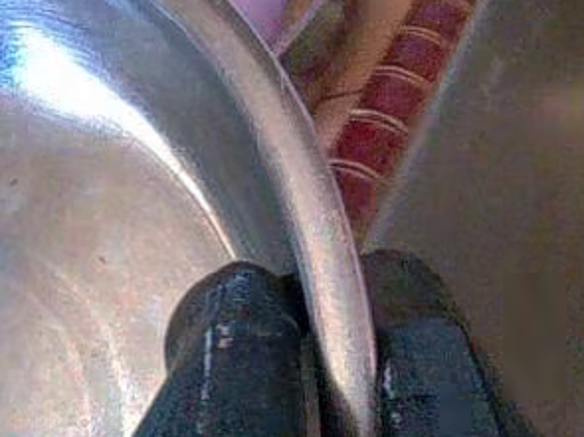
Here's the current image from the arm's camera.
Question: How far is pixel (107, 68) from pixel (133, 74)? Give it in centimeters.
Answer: 0.7 centimeters

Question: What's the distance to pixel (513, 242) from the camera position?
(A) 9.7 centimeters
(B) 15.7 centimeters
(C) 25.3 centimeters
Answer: C

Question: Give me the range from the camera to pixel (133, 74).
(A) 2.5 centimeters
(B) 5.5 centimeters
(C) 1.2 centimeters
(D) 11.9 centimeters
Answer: D

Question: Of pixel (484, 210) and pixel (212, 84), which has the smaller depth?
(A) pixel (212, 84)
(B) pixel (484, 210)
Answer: A

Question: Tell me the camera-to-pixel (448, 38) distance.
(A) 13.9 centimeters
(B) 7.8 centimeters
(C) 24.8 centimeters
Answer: C

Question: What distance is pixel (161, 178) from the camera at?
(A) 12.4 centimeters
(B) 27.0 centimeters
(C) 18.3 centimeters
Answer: A

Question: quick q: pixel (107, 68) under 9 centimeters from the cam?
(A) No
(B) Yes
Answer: A

